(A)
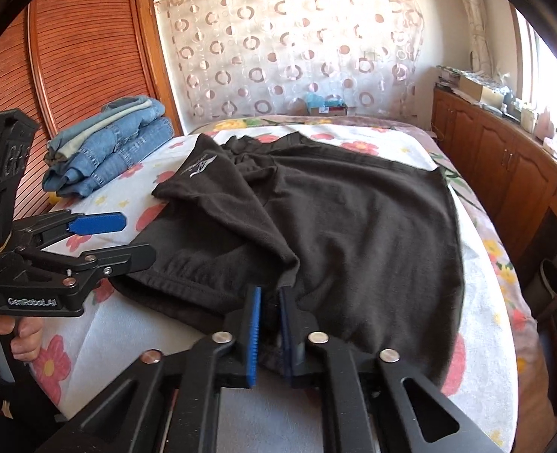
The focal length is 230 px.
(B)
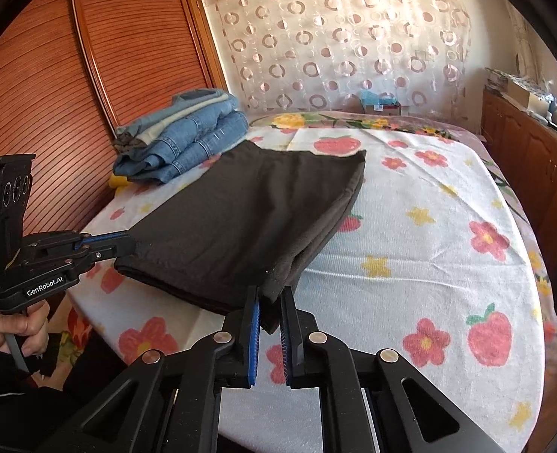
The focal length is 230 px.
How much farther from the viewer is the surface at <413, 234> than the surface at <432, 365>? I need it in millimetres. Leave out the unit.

91

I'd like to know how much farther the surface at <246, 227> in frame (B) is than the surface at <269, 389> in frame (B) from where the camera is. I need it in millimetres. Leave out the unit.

108

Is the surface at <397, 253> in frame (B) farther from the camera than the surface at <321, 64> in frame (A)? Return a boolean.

False

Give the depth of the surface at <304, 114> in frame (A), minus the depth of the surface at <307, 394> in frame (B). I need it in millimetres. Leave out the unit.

1942

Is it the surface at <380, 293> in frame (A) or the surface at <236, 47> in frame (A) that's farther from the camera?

surface at <236, 47> in frame (A)

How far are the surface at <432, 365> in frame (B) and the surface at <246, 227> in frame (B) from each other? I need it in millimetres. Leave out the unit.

207

